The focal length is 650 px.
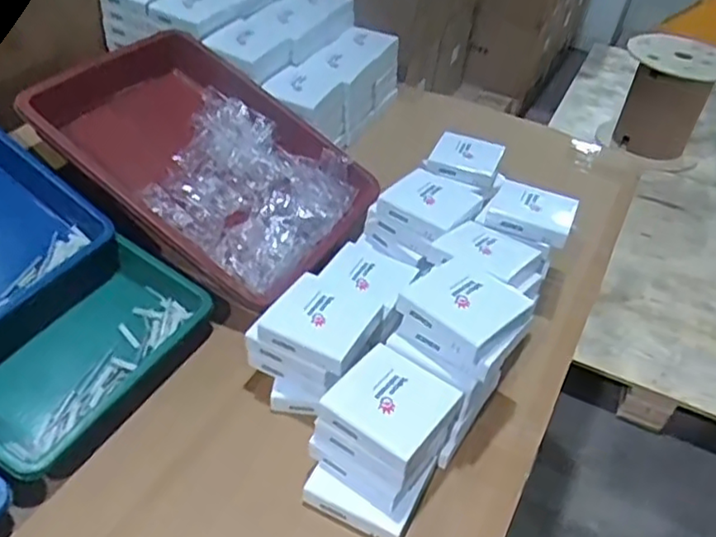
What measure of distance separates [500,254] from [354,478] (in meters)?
0.256

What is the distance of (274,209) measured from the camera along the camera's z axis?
0.754m

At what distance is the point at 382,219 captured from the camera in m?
0.682

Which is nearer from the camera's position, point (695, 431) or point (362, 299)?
point (362, 299)

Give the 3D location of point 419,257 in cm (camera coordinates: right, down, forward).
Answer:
(6.4, -1.1, 67.1)

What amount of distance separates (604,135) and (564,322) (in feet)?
5.369

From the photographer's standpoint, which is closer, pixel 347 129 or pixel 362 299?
pixel 362 299

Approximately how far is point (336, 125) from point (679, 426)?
3.716ft

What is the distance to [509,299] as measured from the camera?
1.810 ft

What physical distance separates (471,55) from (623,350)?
1011mm

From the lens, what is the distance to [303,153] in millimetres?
805

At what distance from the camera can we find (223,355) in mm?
624

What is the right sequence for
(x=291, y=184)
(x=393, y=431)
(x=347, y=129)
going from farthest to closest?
(x=347, y=129)
(x=291, y=184)
(x=393, y=431)

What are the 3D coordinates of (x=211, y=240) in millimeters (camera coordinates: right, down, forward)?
(-160, -31, 709)

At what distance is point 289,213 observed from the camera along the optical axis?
2.490 ft

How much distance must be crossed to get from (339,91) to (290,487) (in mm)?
503

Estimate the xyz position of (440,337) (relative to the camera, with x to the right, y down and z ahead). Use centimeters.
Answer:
(6.8, 5.7, 53.7)

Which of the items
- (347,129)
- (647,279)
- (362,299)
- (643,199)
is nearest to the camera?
(362,299)

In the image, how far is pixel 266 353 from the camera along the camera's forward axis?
585mm

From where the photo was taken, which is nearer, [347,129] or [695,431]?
[347,129]

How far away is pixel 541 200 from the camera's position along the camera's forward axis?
688mm

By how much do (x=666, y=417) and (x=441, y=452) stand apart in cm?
114.1

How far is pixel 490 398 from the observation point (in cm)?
62.1
